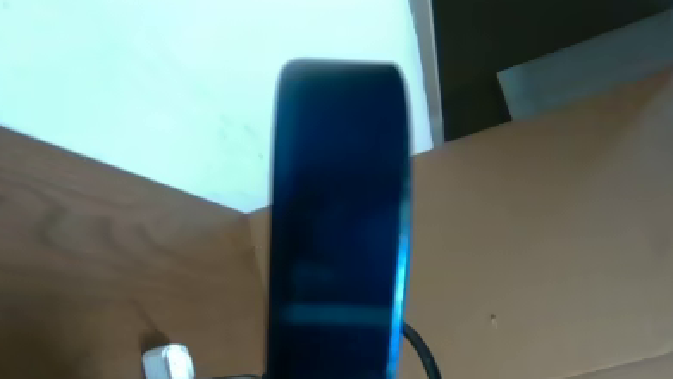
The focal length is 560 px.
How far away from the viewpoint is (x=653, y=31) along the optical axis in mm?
918

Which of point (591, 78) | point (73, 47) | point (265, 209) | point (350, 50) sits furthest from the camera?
point (265, 209)

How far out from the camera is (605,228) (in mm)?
856

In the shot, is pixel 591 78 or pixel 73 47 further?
pixel 591 78

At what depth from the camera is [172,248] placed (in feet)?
2.283

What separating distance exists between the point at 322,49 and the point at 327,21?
1.79 inches

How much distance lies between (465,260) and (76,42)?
2.195 feet

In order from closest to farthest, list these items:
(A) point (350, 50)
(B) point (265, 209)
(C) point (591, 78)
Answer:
(A) point (350, 50)
(C) point (591, 78)
(B) point (265, 209)

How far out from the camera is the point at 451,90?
0.934m

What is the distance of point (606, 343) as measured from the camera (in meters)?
0.831

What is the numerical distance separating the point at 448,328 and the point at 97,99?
634 mm

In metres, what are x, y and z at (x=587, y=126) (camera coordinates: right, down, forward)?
(0.386, -0.095, 0.886)

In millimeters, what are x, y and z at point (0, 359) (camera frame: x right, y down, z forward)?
(-240, 121, 379)

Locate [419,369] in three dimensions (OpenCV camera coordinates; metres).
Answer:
(0.129, 0.283, 0.868)

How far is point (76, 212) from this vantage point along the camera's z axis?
0.528 meters

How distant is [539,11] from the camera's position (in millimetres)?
785

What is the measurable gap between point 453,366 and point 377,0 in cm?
61.3

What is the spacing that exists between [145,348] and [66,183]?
184 mm

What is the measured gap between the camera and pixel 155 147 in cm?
61.4

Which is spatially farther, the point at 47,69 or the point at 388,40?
the point at 388,40

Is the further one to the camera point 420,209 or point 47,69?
point 420,209

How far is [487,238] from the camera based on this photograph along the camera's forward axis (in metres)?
0.890

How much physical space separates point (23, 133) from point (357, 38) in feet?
1.018
